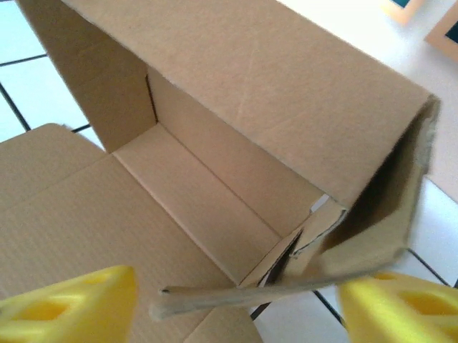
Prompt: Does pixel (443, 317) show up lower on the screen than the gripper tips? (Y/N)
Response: Y

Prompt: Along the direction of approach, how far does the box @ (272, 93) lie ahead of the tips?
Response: 1.2cm

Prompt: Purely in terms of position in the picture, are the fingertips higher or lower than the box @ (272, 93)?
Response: lower

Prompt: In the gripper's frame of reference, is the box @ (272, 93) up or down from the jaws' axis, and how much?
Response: 5.8cm up

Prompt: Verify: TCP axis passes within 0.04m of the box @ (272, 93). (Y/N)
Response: N

